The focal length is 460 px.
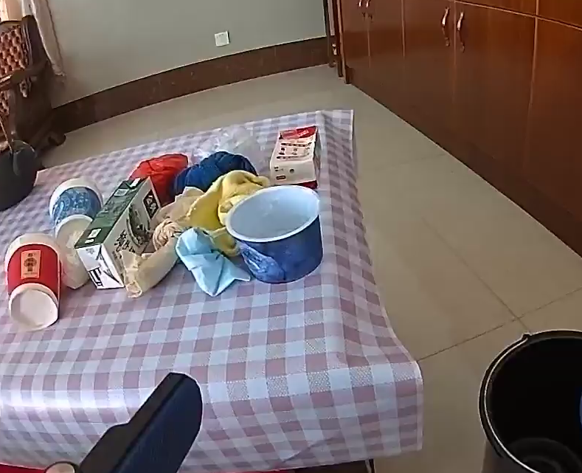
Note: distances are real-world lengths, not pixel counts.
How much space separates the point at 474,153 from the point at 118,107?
2.321 m

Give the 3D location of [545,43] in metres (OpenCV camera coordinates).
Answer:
(0.574, -0.468, 0.873)

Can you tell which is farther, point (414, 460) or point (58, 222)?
point (414, 460)

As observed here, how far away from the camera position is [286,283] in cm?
38.7

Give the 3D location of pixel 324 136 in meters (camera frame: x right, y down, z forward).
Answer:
(0.045, -0.144, 0.643)

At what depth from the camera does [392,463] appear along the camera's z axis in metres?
0.674

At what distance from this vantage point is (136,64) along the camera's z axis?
2661 mm

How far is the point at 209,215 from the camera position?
1.441ft

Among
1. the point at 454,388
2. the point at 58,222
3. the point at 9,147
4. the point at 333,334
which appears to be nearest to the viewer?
the point at 333,334

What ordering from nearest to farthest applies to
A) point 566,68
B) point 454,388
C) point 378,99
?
point 454,388 < point 566,68 < point 378,99

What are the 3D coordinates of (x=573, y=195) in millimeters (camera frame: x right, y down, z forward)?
(674, -105, 938)

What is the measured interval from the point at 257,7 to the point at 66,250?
260.6cm

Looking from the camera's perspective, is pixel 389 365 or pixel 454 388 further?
pixel 454 388

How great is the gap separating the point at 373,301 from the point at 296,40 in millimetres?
2743

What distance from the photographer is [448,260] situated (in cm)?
107.1

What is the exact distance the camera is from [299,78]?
2.688 metres

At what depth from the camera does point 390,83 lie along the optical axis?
6.184 feet

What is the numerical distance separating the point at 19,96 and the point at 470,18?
2.251 metres

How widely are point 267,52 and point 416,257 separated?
214.8cm

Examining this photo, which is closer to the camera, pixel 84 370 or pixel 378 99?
pixel 84 370

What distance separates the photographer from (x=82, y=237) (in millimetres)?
418

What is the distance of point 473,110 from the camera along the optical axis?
1.288m

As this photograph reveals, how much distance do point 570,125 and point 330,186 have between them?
717mm
